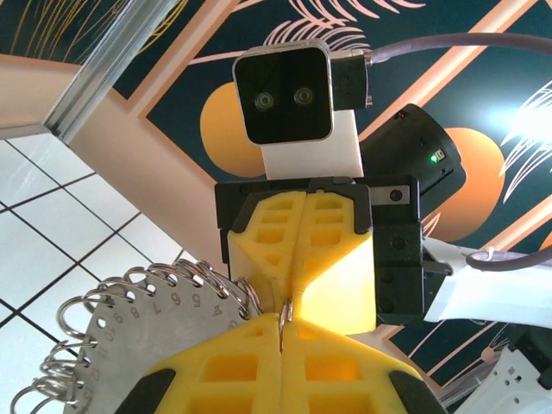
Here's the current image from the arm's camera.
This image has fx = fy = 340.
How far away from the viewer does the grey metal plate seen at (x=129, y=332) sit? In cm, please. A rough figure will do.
12 centimetres or so.
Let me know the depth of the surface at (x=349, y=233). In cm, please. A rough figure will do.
11 centimetres, roughly.
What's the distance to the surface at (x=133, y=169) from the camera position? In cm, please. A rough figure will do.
Roughly 66 centimetres.
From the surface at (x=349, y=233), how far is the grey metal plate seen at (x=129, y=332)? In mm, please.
Looks like 82 millimetres.
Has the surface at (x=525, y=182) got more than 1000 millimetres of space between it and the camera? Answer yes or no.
No
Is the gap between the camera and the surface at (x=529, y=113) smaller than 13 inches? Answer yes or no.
No
